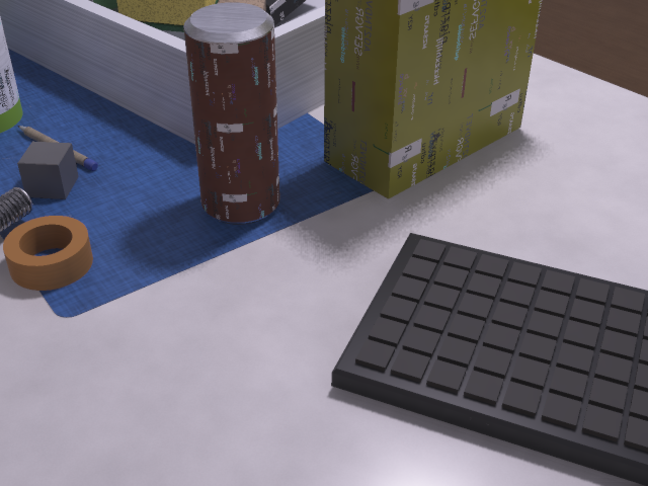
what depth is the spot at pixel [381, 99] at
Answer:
Around 0.545 meters
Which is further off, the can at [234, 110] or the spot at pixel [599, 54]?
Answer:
The spot at pixel [599, 54]
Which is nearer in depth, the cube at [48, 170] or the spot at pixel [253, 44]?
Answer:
The spot at pixel [253, 44]
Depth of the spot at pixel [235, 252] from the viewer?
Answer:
Around 0.536 meters
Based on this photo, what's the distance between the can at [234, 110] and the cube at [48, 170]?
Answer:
Around 0.151 meters
